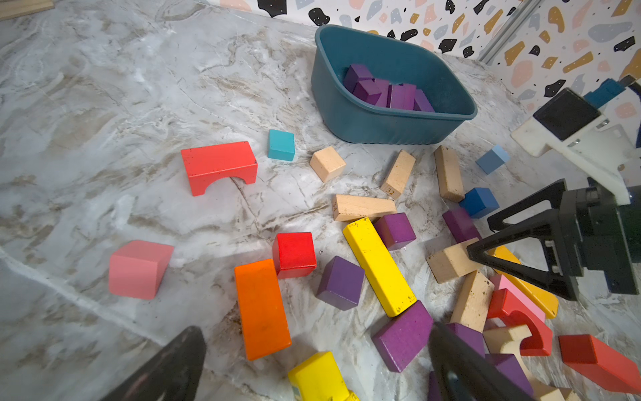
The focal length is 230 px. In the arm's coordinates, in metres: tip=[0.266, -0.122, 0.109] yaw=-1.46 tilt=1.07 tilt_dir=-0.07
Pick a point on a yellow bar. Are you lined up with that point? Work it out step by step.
Yellow bar: pixel (386, 279)
Where the gripper would land, going straight down: (286, 344)
Error right in the picture ≈ 0.093 m
Error up in the picture ≈ 0.052 m
Picture right, in the arm's axes = (cos(yaw), sin(yaw)) = (cos(-1.46), sin(-1.46)) = (0.111, -0.994)
Picture up, in the arm's axes = (-sin(yaw), cos(yaw)) = (0.994, 0.111)
Move = error right × picture right + error up × picture up = 0.093 × (0.111, -0.994) + 0.052 × (0.994, 0.111) = (0.062, -0.087) m
Goal = tip + move = (0.266, -0.122) + (0.062, -0.087) = (0.328, -0.209) m
Length of the move = √(0.062² + (-0.087)²) = 0.107 m
Lined up (within 0.02 m)? 0.107 ≥ 0.02, so no
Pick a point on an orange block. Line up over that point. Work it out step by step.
Orange block: pixel (265, 329)
Where the gripper would land, going straight down: (286, 344)
Error right in the picture ≈ -0.014 m
Error up in the picture ≈ 0.009 m
Picture right, in the arm's axes = (cos(yaw), sin(yaw)) = (cos(-1.46), sin(-1.46)) = (0.111, -0.994)
Picture up, in the arm's axes = (-sin(yaw), cos(yaw)) = (0.994, 0.111)
Move = error right × picture right + error up × picture up = -0.014 × (0.111, -0.994) + 0.009 × (0.994, 0.111) = (0.007, 0.015) m
Goal = tip + move = (0.266, -0.122) + (0.007, 0.015) = (0.273, -0.107) m
Length of the move = √(0.007² + 0.015²) = 0.017 m
Lined up already (within 0.02 m)? 0.017 < 0.02, so yes
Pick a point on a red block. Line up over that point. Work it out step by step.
Red block: pixel (217, 162)
Where the gripper would land, going straight down: (286, 344)
Error right in the picture ≈ -0.070 m
Error up in the picture ≈ 0.125 m
Picture right, in the arm's axes = (cos(yaw), sin(yaw)) = (cos(-1.46), sin(-1.46)) = (0.111, -0.994)
Picture up, in the arm's axes = (-sin(yaw), cos(yaw)) = (0.994, 0.111)
Move = error right × picture right + error up × picture up = -0.070 × (0.111, -0.994) + 0.125 × (0.994, 0.111) = (0.116, 0.083) m
Goal = tip + move = (0.266, -0.122) + (0.116, 0.083) = (0.382, -0.039) m
Length of the move = √(0.116² + 0.083²) = 0.143 m
Lined up already (within 0.02 m)? 0.143 ≥ 0.02, so no
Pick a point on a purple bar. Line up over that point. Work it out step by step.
Purple bar: pixel (401, 339)
Where the gripper would land, going straight down: (286, 344)
Error right in the picture ≈ 0.101 m
Error up in the picture ≈ 0.006 m
Picture right, in the arm's axes = (cos(yaw), sin(yaw)) = (cos(-1.46), sin(-1.46)) = (0.111, -0.994)
Picture up, in the arm's axes = (-sin(yaw), cos(yaw)) = (0.994, 0.111)
Move = error right × picture right + error up × picture up = 0.101 × (0.111, -0.994) + 0.006 × (0.994, 0.111) = (0.017, -0.100) m
Goal = tip + move = (0.266, -0.122) + (0.017, -0.100) = (0.283, -0.222) m
Length of the move = √(0.017² + (-0.100)²) = 0.101 m
Lined up already (within 0.02 m)? 0.101 ≥ 0.02, so no
